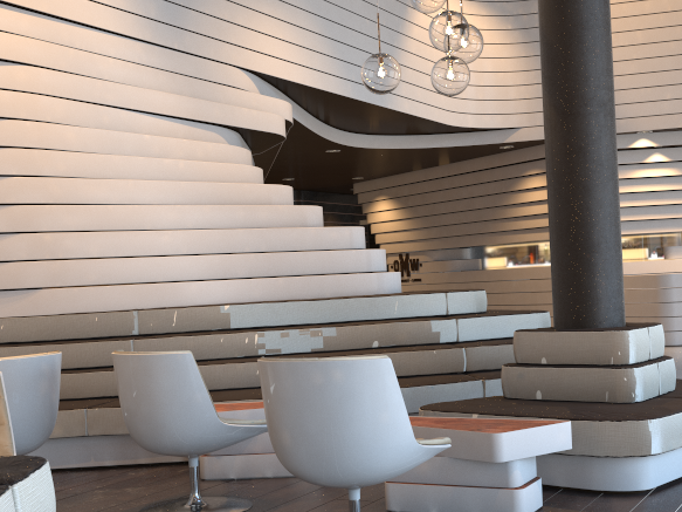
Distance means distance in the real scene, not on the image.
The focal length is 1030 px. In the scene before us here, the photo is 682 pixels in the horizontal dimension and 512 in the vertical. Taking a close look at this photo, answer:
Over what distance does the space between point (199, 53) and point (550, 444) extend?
5041mm

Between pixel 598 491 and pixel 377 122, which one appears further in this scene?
pixel 377 122

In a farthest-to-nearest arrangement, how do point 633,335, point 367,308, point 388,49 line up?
point 388,49 → point 367,308 → point 633,335

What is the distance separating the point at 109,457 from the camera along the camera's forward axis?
6006 mm

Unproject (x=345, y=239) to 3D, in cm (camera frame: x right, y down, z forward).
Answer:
(4, -12, 778)

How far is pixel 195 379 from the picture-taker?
4.49 metres

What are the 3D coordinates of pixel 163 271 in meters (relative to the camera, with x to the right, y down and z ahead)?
(-1.21, 0.11, 6.99)

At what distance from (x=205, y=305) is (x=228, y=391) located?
76 cm

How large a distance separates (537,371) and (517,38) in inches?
348

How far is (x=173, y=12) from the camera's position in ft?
26.4

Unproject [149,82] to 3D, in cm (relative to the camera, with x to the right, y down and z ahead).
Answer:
(-143, -129, 773)

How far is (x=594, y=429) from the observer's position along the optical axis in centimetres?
458

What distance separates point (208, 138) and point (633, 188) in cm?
720

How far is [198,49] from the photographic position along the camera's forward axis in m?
8.30

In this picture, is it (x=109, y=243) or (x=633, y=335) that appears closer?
(x=633, y=335)

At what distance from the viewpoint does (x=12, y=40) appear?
6573 millimetres

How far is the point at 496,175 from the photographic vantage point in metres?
14.8

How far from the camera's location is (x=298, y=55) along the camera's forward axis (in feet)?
31.8

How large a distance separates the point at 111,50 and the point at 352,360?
458cm

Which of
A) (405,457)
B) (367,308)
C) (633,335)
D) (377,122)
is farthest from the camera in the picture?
(377,122)

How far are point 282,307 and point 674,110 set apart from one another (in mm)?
7723

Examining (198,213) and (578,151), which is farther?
(198,213)

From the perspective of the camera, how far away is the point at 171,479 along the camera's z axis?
5561 millimetres
